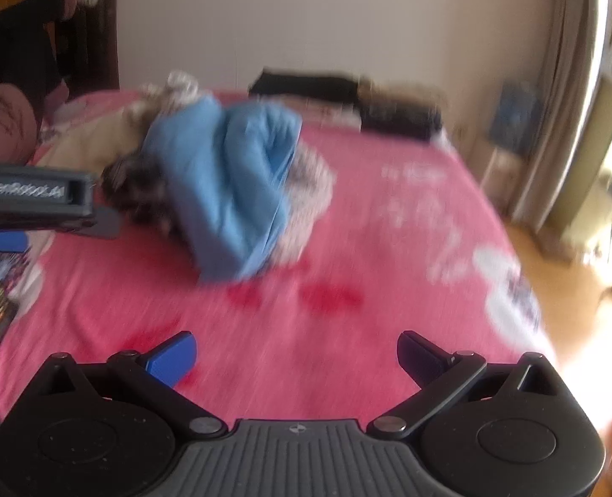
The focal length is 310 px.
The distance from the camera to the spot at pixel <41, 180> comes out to 8.0cm.
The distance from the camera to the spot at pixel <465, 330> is 33.6cm.
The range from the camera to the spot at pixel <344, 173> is 58.8cm.
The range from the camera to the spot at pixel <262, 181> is 36.0cm.
